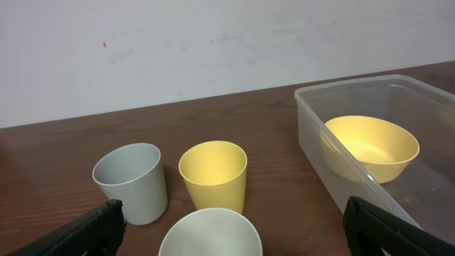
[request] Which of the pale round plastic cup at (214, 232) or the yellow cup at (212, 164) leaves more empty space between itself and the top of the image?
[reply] the pale round plastic cup
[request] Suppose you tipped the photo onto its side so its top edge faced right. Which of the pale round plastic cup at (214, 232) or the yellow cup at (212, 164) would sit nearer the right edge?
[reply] the yellow cup
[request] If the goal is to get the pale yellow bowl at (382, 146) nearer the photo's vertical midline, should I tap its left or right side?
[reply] right
